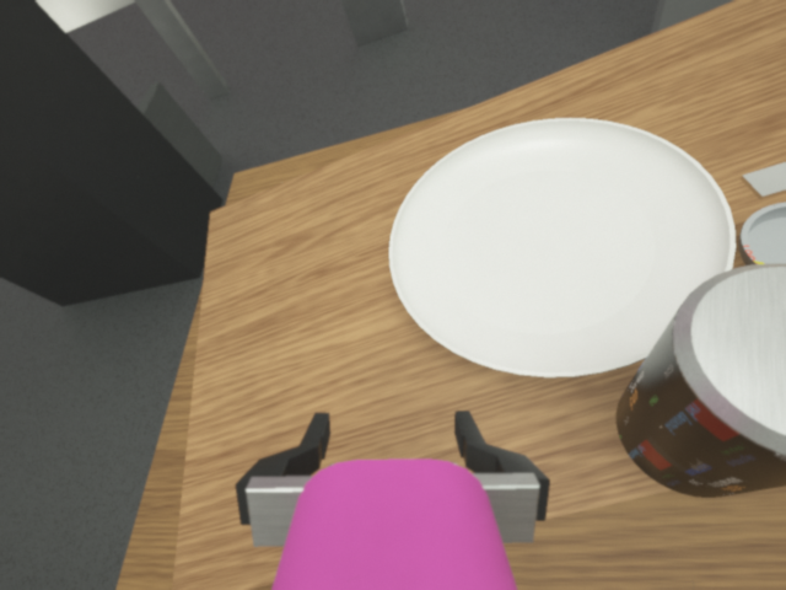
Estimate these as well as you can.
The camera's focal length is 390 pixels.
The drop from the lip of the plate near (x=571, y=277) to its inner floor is 22mm.
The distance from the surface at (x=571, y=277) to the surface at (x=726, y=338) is 157mm.
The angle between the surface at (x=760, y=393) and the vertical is 90 deg.
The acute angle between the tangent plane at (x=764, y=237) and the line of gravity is 90 deg.
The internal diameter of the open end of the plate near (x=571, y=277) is 221mm.
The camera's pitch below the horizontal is 55 deg.
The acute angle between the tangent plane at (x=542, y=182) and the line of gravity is 90 deg.
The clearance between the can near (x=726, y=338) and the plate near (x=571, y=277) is 5mm.
